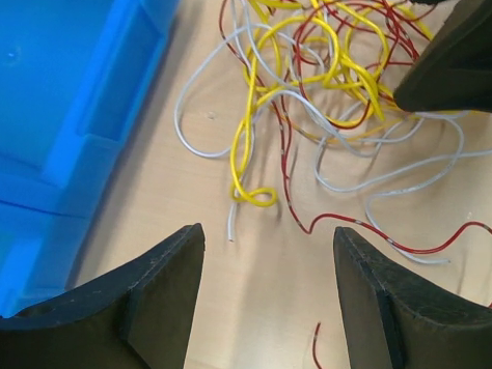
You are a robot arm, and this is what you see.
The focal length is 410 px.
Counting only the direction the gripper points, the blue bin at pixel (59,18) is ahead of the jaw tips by 175 mm.
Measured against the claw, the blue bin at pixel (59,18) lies left.
